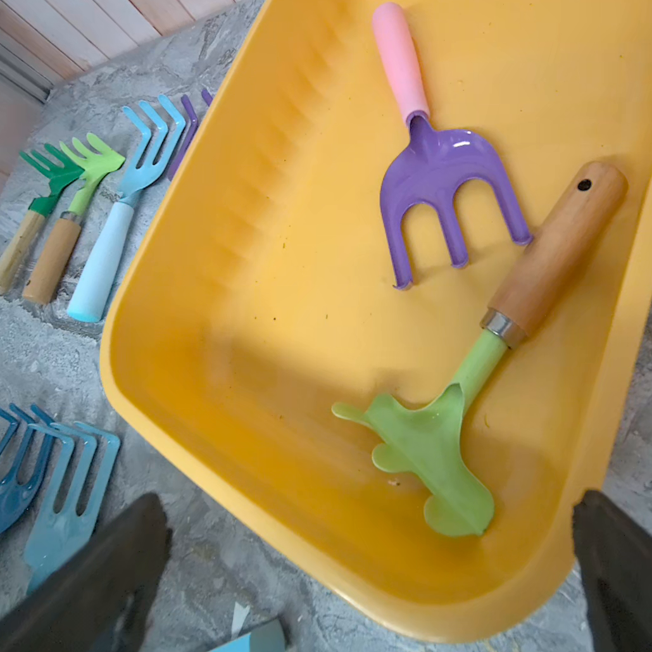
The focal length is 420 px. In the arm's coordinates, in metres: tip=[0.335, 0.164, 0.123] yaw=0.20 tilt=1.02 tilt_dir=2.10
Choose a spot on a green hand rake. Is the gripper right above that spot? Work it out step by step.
Green hand rake: pixel (433, 454)
Spot straight below the gripper: (486, 514)
Gap right in the image: about -0.020 m
Gap up in the image: about 0.021 m
Image right, in the arm's axes = (cos(yaw), sin(yaw)) = (cos(0.20), sin(0.20)) = (0.980, 0.199)
Image up, in the arm's axes = (-sin(yaw), cos(yaw)) = (-0.199, 0.980)
Move = gap right * image right + gap up * image up = -0.020 * (0.980, 0.199) + 0.021 * (-0.199, 0.980) = (-0.024, 0.017) m
Target = tip + move = (0.335, 0.164) + (-0.024, 0.017) = (0.311, 0.181) m
Distance to move = sqrt((-0.024)^2 + 0.017^2) = 0.029 m
Lined up (within 0.02 m)? 0.029 >= 0.02, so no
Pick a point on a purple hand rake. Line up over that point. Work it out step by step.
Purple hand rake: pixel (439, 177)
Spot straight below the gripper: (486, 514)
Gap right in the image: about -0.007 m
Gap up in the image: about 0.157 m
Image right, in the arm's axes = (cos(yaw), sin(yaw)) = (cos(0.20), sin(0.20)) = (0.980, 0.199)
Image up, in the arm's axes = (-sin(yaw), cos(yaw)) = (-0.199, 0.980)
Move = gap right * image right + gap up * image up = -0.007 * (0.980, 0.199) + 0.157 * (-0.199, 0.980) = (-0.038, 0.152) m
Target = tip + move = (0.335, 0.164) + (-0.038, 0.152) = (0.297, 0.316) m
Distance to move = sqrt((-0.038)^2 + 0.152^2) = 0.157 m
Already lined up (within 0.02 m)? 0.157 >= 0.02, so no
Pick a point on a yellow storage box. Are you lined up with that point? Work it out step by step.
Yellow storage box: pixel (250, 229)
Spot straight below the gripper: (486, 514)
Gap right in the image: about -0.133 m
Gap up in the image: about 0.154 m
Image right, in the arm's axes = (cos(yaw), sin(yaw)) = (cos(0.20), sin(0.20)) = (0.980, 0.199)
Image up, in the arm's axes = (-sin(yaw), cos(yaw)) = (-0.199, 0.980)
Move = gap right * image right + gap up * image up = -0.133 * (0.980, 0.199) + 0.154 * (-0.199, 0.980) = (-0.161, 0.124) m
Target = tip + move = (0.335, 0.164) + (-0.161, 0.124) = (0.174, 0.288) m
Distance to move = sqrt((-0.161)^2 + 0.124^2) = 0.203 m
Lined up (within 0.02 m)? 0.203 >= 0.02, so no
